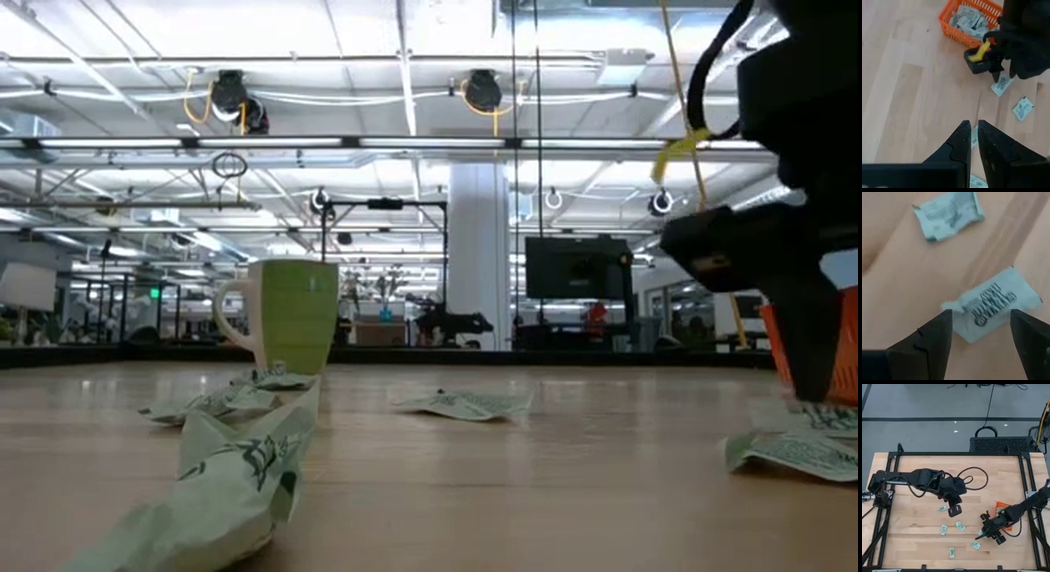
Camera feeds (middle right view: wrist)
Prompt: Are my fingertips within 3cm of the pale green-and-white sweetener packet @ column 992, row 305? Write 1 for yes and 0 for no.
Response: 1

